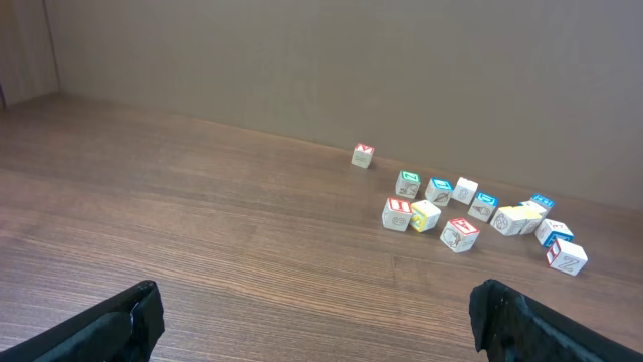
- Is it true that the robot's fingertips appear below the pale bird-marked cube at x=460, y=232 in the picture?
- Yes
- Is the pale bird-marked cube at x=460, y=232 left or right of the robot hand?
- Right
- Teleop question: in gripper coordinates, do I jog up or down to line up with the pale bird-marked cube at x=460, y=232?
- Down
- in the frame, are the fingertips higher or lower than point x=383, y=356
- Higher
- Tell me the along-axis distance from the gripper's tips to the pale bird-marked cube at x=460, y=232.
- Approx. 26.8 cm
